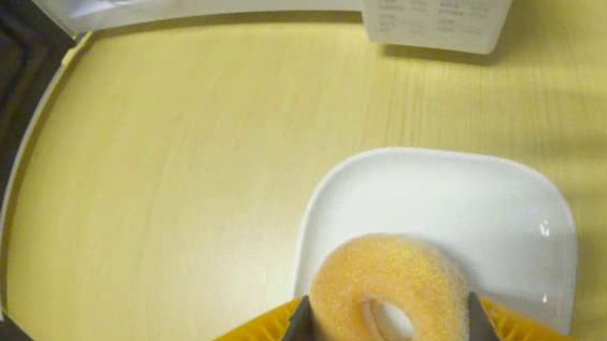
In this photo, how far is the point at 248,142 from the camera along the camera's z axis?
0.722 ft

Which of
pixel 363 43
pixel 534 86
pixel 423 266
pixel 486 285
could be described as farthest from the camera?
pixel 363 43

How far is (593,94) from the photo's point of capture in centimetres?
15.5

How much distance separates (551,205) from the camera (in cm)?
14.2

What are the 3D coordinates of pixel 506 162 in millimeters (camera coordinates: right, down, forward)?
(107, -4, 158)

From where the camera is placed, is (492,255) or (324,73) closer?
(492,255)

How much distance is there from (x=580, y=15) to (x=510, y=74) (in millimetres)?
105

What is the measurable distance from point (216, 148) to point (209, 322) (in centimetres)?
12.6

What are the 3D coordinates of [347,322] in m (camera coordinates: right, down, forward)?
(0.014, 0.067, 0.121)

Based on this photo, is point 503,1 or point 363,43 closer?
point 503,1

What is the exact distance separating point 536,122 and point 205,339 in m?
0.25

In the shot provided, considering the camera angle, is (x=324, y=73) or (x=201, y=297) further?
(x=324, y=73)

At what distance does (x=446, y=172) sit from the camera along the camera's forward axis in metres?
0.17

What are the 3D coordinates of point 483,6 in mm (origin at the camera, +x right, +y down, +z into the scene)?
(89, -98, 141)

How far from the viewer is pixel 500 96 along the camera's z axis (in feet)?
0.58

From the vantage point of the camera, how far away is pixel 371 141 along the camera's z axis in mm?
193

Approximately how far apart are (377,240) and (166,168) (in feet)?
0.56

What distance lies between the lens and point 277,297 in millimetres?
181

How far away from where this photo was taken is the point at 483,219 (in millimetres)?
154

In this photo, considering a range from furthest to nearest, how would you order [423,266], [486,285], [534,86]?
[534,86], [486,285], [423,266]

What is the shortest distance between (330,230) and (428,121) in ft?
0.30

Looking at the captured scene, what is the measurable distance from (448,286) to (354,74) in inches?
6.21

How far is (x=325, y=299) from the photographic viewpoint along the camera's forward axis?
12.8 centimetres
